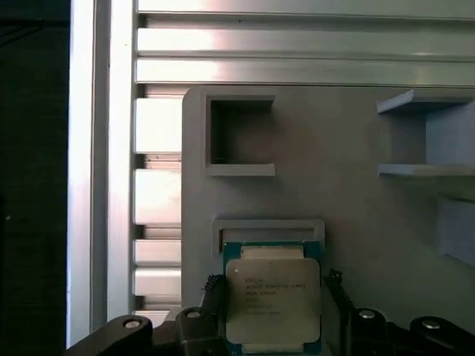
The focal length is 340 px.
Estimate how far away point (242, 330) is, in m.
0.151
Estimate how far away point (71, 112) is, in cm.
18.7
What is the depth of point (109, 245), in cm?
18.8
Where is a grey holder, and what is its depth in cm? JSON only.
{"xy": [436, 131], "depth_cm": 17.5}
